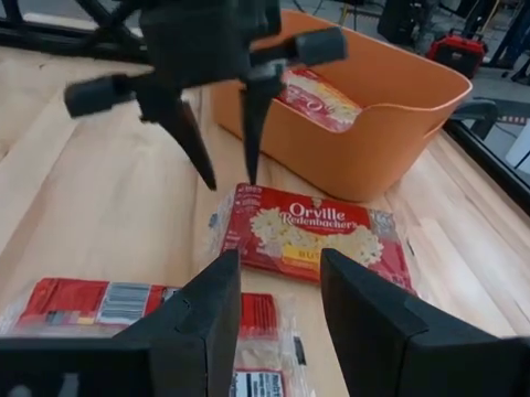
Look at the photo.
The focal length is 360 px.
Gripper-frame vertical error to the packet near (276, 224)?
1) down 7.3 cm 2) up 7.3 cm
1
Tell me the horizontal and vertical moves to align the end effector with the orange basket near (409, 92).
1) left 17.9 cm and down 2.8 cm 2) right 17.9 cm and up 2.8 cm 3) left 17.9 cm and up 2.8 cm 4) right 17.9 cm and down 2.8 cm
2
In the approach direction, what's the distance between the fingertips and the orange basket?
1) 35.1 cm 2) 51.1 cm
1
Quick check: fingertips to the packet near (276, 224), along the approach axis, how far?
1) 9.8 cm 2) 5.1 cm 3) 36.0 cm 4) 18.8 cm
4
